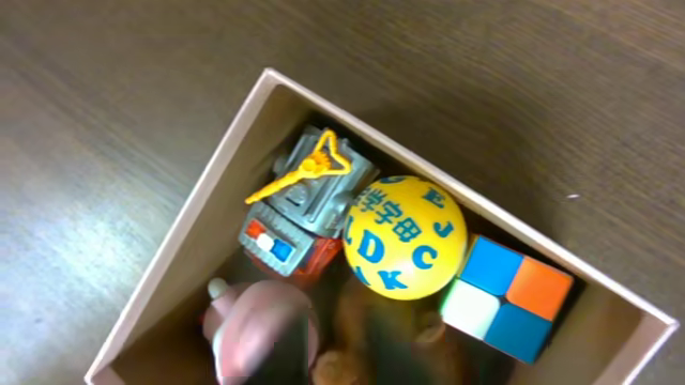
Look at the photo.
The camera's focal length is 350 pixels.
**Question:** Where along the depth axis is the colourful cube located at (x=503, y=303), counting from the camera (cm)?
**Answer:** Somewhere near 17.5 cm.

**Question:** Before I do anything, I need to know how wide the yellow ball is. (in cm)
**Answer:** Around 5.9 cm, I'd say.

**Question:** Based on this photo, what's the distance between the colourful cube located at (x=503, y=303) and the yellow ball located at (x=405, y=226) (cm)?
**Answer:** Approximately 6.7 cm.

